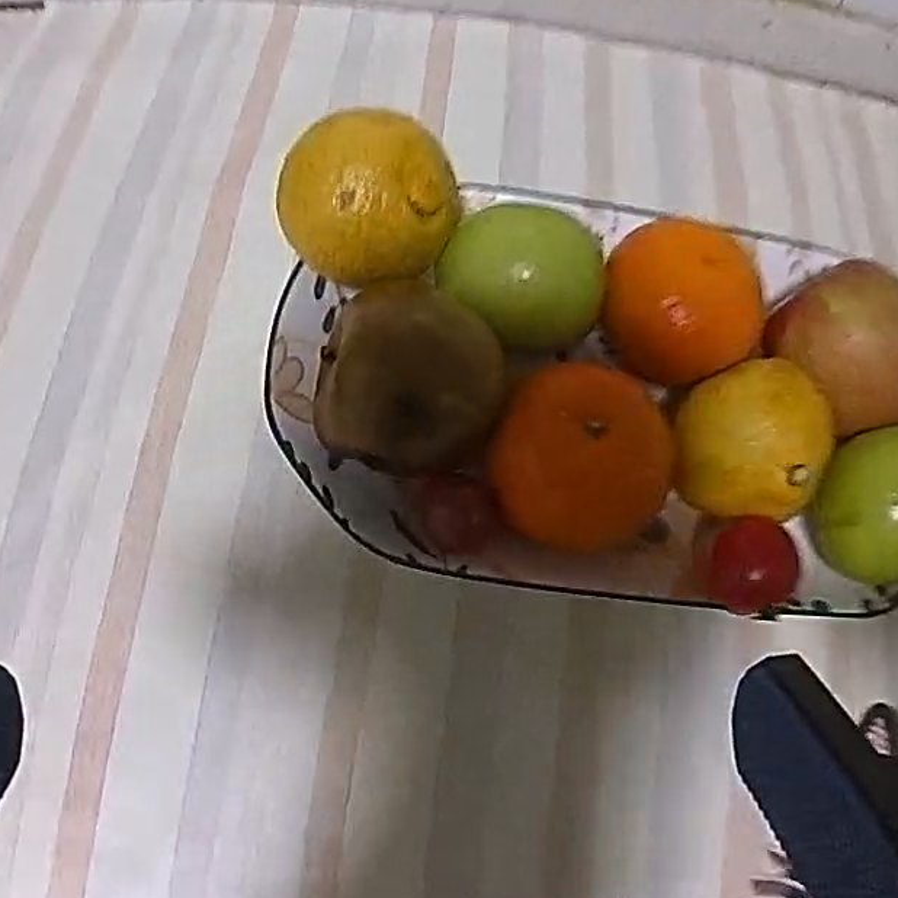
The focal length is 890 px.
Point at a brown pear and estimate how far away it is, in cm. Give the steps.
Location: (410, 377)
Endpoints: (381, 468), (443, 294)
Apparent size = √((443 - 381)² + (468 - 294)²) = 185 px
Actual size ≈ 5.7 cm
Depth = focal length × actual size / apparent size = 890 × 5.7 / 185 = 27.4 cm
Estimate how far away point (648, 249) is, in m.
0.303
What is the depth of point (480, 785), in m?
0.274
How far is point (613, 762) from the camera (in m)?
0.277
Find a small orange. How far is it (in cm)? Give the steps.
Location: (580, 455)
Endpoints: (545, 545), (621, 373)
Apparent size = √((621 - 545)² + (545 - 373)²) = 188 px
Actual size ≈ 6.0 cm
Depth = focal length × actual size / apparent size = 890 × 6.0 / 188 = 28.4 cm
